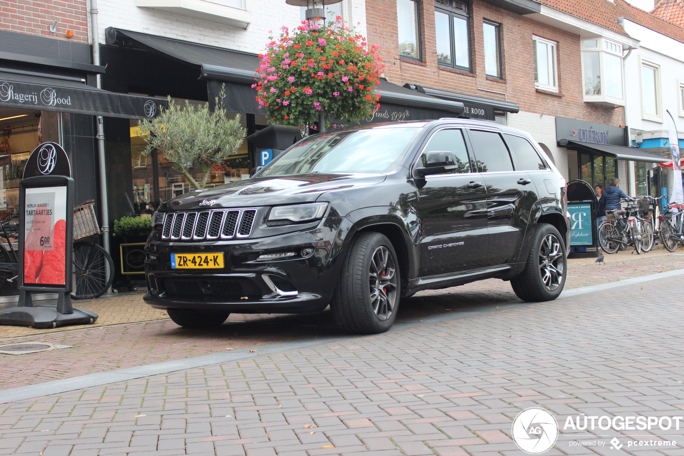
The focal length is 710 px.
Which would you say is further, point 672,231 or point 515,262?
point 672,231

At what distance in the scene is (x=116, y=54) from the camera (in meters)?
11.0

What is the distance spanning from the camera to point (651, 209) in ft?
58.3

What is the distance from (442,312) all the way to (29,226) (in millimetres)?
4406

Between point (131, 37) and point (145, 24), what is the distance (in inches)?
29.9

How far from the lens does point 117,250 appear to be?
1075cm

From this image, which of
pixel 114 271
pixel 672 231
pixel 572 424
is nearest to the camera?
pixel 572 424

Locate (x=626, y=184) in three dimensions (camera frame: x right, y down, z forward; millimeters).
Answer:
(10311, -1592, 25750)

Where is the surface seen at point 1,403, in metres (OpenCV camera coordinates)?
(-1.94, 0.99, 4.03)

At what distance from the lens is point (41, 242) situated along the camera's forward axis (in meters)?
7.28

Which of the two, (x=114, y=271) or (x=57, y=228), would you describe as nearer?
(x=57, y=228)

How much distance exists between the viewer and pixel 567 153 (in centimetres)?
2292

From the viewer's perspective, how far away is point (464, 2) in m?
19.4

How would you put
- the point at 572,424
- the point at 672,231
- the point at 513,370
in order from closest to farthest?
1. the point at 572,424
2. the point at 513,370
3. the point at 672,231

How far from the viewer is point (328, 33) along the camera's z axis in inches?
406

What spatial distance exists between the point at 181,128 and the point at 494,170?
4.23 m

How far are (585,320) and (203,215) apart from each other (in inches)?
137

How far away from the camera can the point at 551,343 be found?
5293mm

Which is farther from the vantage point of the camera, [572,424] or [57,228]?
[57,228]

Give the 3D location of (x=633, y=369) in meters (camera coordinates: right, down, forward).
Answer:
(1.79, 0.87, 4.36)

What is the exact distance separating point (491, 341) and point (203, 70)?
6.56 meters

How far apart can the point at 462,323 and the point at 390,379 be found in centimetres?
234

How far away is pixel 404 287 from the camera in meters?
6.13
